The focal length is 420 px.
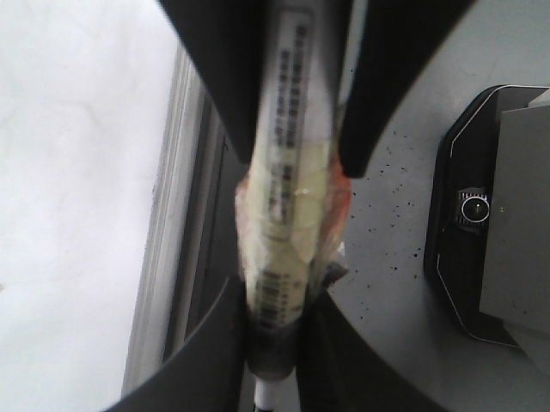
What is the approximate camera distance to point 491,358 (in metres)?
0.937

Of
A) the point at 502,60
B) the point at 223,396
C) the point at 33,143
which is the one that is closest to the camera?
the point at 223,396

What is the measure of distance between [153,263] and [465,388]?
0.945 m

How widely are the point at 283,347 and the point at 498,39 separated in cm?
107.3

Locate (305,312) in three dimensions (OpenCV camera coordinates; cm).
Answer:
(0.7, 2.7, 9.4)

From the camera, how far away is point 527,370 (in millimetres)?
927

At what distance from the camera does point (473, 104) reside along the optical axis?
0.907 m

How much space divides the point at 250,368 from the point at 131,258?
6.41 inches

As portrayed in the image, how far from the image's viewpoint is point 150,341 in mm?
248

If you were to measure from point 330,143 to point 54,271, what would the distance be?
0.623 feet

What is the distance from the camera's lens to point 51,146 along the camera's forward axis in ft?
0.674

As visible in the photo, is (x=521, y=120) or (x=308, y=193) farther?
(x=521, y=120)

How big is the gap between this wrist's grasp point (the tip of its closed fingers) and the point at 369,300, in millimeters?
940

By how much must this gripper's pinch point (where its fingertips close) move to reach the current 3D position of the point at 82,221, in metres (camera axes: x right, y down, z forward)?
(-0.099, -0.016, 0.103)

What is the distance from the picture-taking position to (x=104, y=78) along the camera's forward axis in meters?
0.219

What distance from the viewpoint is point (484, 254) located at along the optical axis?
0.812m

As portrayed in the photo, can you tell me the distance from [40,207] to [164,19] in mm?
120

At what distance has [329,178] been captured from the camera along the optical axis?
78mm

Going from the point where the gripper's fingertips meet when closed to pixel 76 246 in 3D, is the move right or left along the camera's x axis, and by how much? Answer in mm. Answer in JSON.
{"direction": "left", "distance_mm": 101}

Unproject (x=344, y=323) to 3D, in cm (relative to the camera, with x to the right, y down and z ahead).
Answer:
(1.4, 2.8, 8.9)

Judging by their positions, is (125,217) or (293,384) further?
(125,217)

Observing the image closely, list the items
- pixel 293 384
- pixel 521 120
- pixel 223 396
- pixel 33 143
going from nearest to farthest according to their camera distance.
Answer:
pixel 223 396 → pixel 293 384 → pixel 33 143 → pixel 521 120

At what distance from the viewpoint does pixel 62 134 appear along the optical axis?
0.682 feet

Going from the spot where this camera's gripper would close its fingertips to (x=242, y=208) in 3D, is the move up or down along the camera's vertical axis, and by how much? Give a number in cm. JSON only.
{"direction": "up", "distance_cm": 2.9}

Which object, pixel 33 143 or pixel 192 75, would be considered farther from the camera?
pixel 192 75

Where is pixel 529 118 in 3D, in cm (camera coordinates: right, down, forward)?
(41.3, -11.5, 69.5)

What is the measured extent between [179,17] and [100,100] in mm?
175
